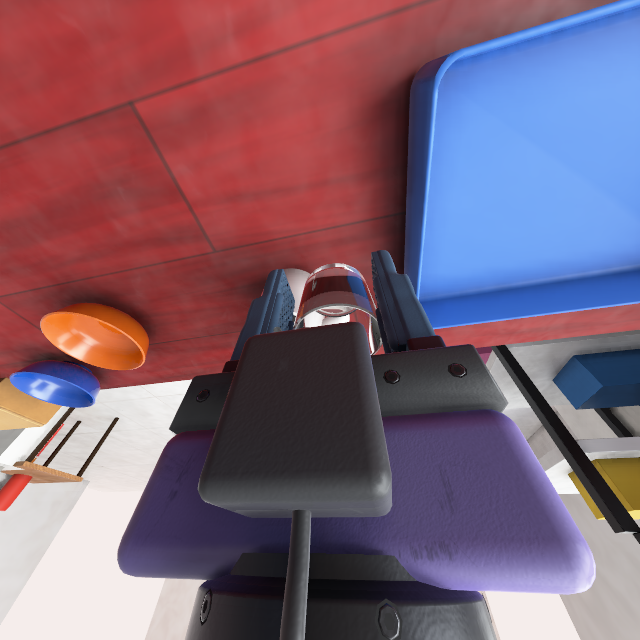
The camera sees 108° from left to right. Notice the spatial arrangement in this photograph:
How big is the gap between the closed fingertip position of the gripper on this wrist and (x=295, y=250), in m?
0.149

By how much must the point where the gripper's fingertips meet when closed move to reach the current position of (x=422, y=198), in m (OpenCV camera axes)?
(0.078, -0.073, 0.036)

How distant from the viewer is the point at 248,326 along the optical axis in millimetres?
114

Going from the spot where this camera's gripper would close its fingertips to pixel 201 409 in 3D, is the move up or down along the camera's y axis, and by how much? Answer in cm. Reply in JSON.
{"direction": "down", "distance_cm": 5.6}

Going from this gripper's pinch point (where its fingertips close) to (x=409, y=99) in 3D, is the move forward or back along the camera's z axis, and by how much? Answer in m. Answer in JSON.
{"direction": "forward", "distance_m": 0.037}

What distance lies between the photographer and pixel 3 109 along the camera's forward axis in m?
0.203

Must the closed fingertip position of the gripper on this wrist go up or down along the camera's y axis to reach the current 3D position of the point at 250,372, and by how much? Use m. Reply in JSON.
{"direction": "down", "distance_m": 0.040}

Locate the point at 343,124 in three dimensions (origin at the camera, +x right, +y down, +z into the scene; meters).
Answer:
(0.021, -0.173, 0.205)

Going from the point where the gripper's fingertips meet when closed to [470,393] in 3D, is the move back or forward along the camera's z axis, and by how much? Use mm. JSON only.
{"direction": "back", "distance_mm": 96}

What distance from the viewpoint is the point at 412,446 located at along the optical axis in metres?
0.053

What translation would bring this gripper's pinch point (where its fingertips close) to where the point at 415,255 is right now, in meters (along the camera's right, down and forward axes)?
(0.091, -0.038, 0.080)

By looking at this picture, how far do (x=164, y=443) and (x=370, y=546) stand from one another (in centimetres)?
375.9

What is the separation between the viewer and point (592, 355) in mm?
785

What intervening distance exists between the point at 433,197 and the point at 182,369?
0.512 m

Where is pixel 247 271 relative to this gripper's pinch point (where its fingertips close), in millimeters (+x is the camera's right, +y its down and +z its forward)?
(-103, -37, 154)

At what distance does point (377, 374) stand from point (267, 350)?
3.4cm

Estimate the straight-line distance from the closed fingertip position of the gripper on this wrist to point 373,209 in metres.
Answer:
0.144

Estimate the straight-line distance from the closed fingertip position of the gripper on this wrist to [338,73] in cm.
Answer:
17.0

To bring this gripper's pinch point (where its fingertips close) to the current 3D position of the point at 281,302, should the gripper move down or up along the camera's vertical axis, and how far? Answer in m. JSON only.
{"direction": "down", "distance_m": 0.018}

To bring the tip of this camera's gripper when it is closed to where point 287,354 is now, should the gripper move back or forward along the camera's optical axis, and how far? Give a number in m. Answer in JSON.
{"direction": "back", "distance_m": 0.103}
